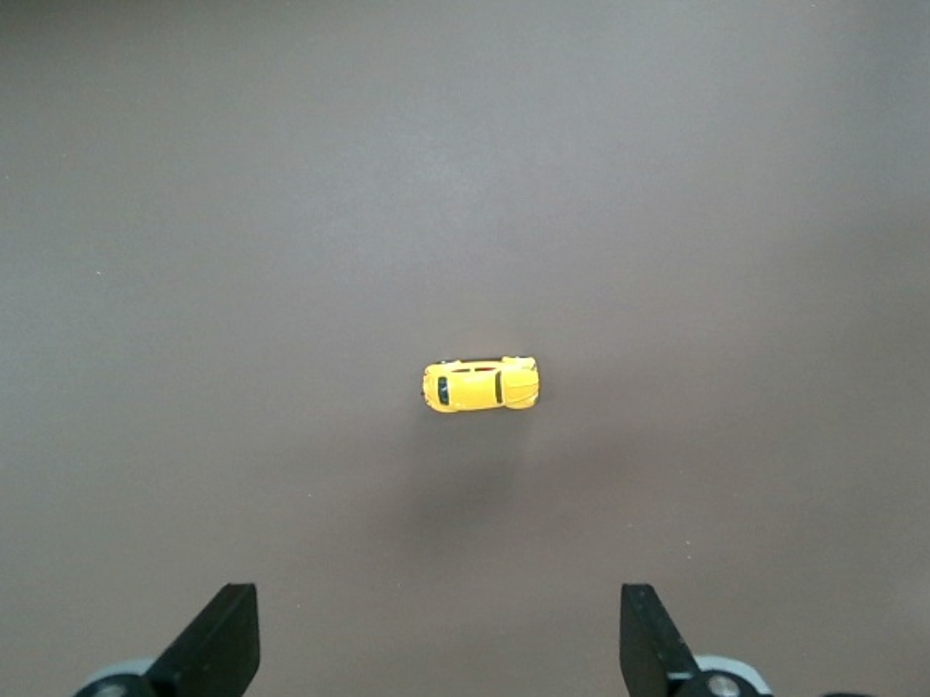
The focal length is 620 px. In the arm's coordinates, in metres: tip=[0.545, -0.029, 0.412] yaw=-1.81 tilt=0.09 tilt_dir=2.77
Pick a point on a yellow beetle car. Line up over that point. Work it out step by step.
Yellow beetle car: pixel (464, 384)
Spot straight below the gripper: (475, 351)
Gap right in the picture ≈ -0.010 m
Gap up in the picture ≈ -0.024 m
Picture right, in the arm's axes = (cos(yaw), sin(yaw)) = (cos(-1.81), sin(-1.81)) = (-0.237, -0.972)
Picture up, in the arm's axes = (-sin(yaw), cos(yaw)) = (0.972, -0.237)
Move = gap right · picture right + gap up · picture up = -0.010 · (-0.237, -0.972) + (-0.024) · (0.972, -0.237) = (-0.021, 0.015) m
New position = tip + move = (0.545, -0.029) + (-0.021, 0.015) = (0.524, -0.014) m
Distance to move = √((-0.021)² + 0.015²) = 0.026 m
Lined up before the move (within 0.02 m)? 0.026 ≥ 0.02, so no
